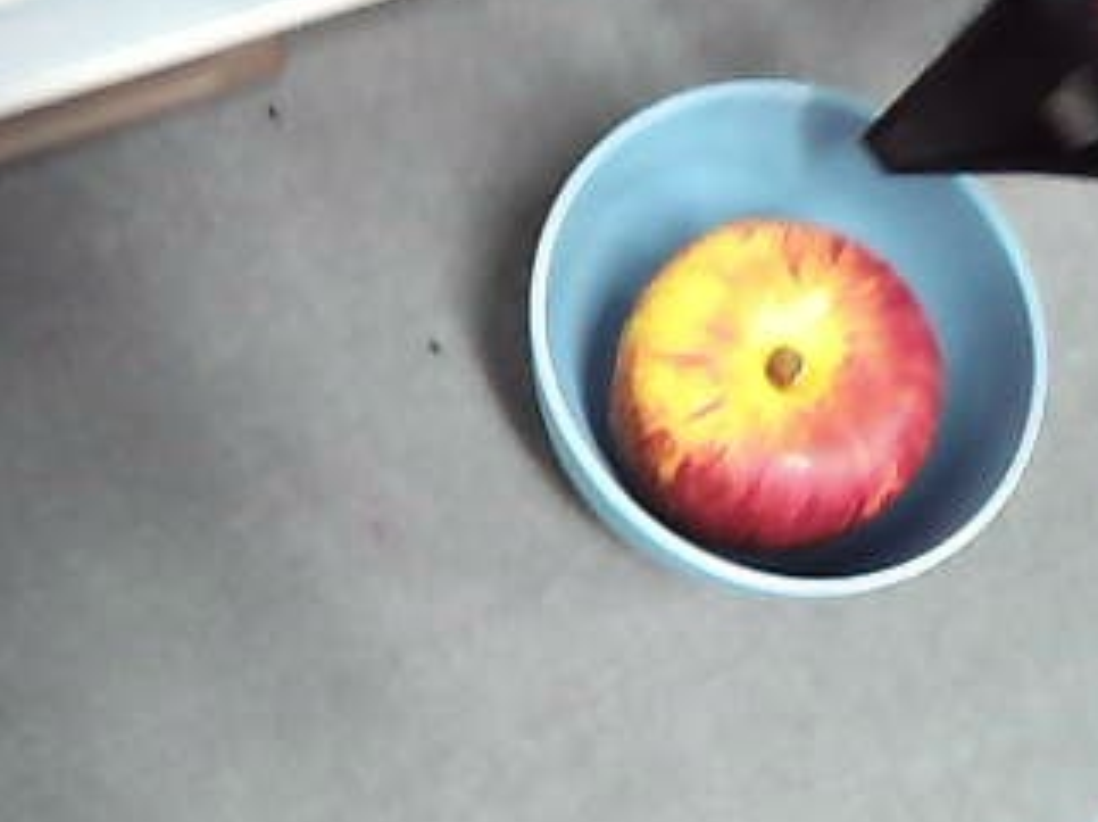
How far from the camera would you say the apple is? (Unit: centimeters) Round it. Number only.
33
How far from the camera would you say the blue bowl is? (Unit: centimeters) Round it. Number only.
37
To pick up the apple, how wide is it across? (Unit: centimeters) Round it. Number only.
7
